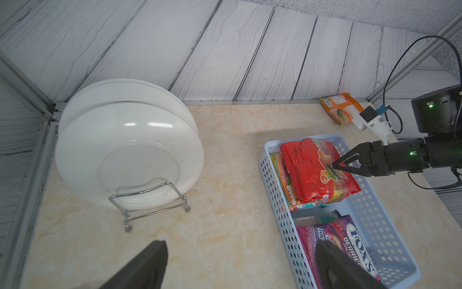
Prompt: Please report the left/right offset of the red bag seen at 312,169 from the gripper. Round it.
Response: Right by 16 centimetres.

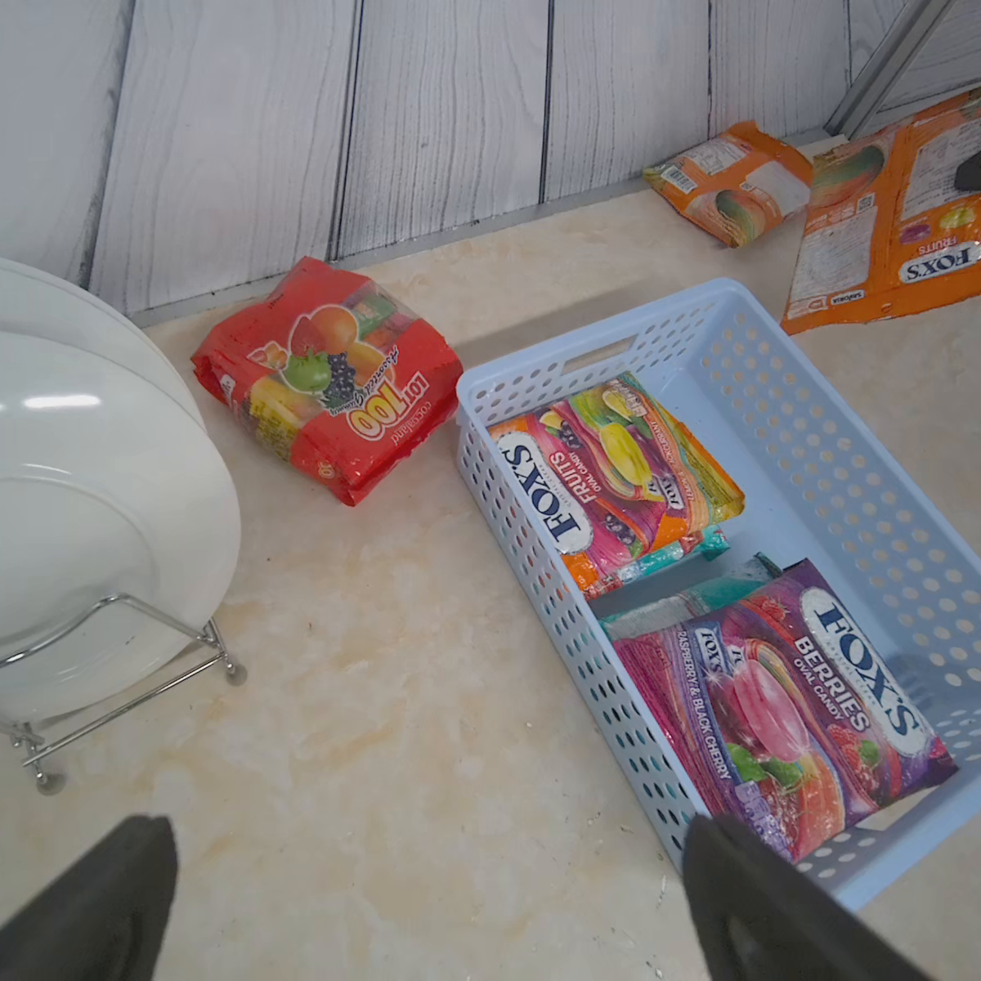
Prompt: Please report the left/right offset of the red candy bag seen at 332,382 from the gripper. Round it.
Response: Left by 6 centimetres.

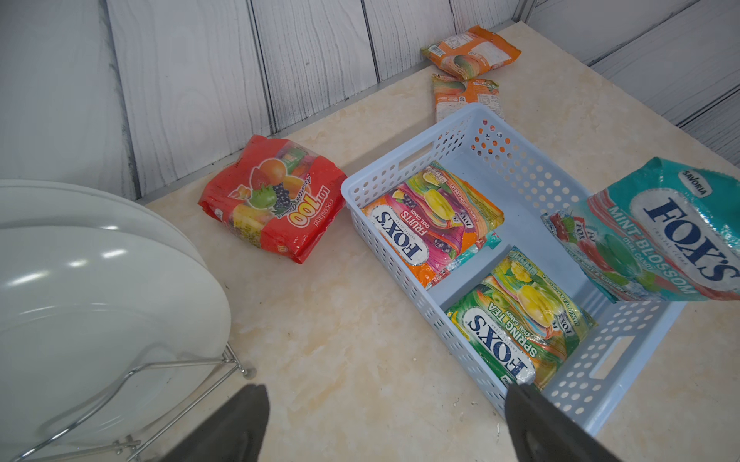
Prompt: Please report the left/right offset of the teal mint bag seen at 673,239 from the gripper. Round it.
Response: Right by 23 centimetres.

